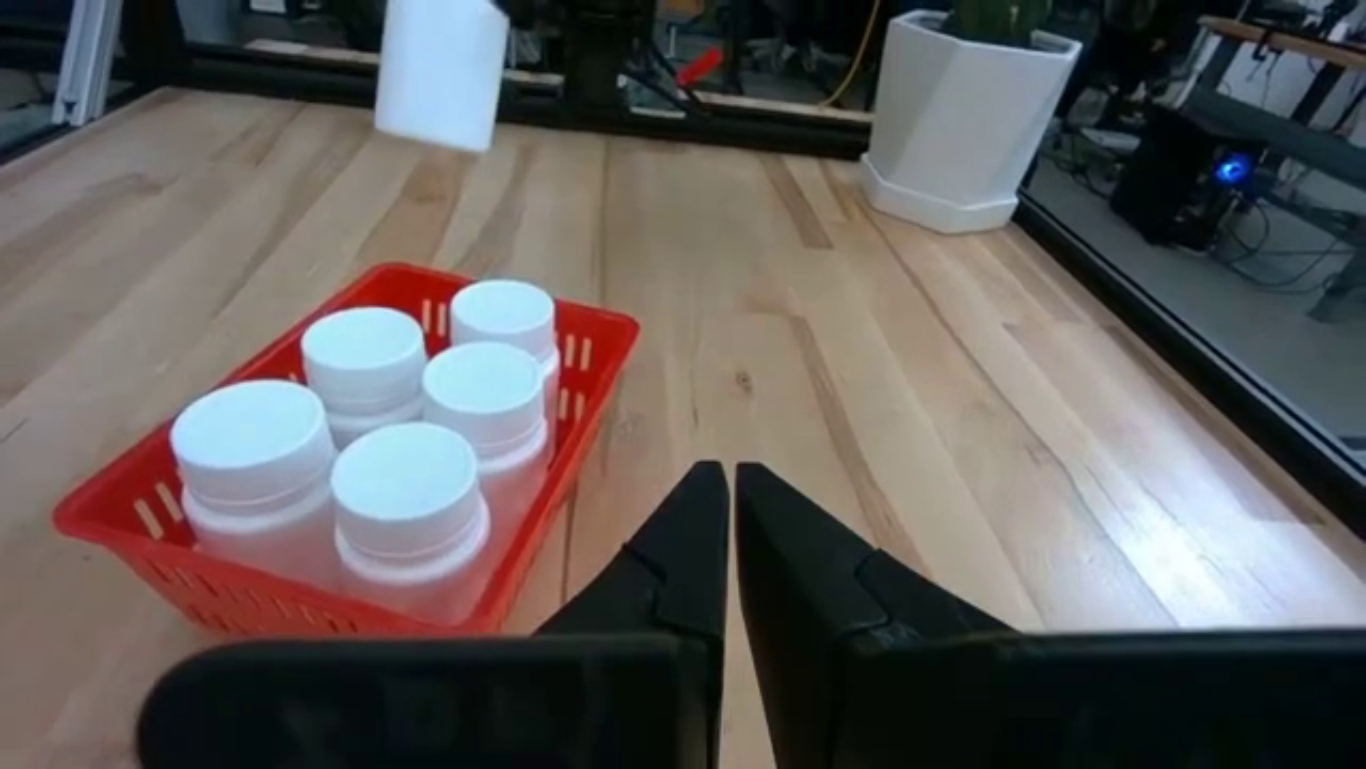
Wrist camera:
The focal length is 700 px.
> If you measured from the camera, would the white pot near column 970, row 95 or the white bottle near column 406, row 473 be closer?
the white bottle
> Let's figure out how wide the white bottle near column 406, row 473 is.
1.4 inches
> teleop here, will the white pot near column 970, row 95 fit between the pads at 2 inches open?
no
